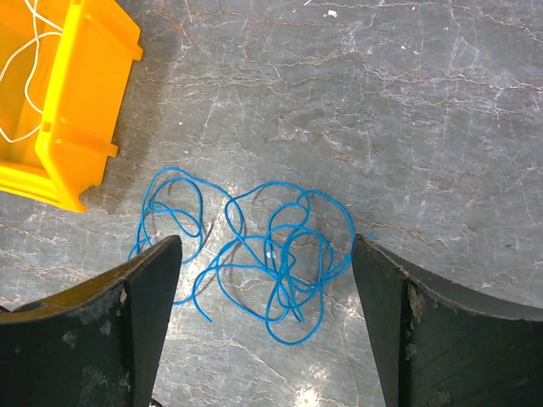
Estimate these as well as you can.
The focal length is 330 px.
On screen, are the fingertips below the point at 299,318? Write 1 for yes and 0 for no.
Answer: 0
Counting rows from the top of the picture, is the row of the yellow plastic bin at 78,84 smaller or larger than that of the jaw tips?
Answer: smaller
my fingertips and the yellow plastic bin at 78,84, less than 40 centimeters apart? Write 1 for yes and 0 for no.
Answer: 1
